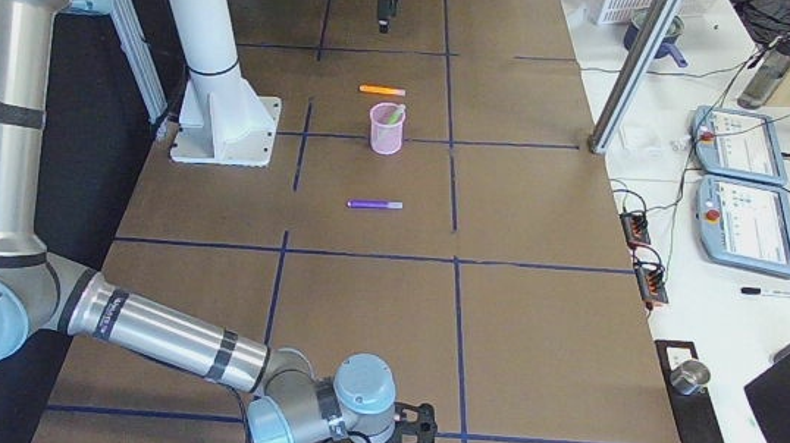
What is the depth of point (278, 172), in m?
1.398
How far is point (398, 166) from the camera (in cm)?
141.0
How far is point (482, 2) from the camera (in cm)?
187.2
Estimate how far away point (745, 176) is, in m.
1.498
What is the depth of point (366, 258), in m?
1.237
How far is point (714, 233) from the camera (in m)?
1.372
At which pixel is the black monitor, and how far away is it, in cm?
(787, 399), 91.1 cm
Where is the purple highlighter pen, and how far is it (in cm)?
(379, 204), 132.7 cm
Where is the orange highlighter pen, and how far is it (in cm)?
(370, 88), 158.2 cm
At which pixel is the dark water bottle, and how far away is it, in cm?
(784, 47), 158.2 cm
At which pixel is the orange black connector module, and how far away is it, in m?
(635, 225), 1.385 m
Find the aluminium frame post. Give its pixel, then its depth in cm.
(633, 82), 124.7 cm
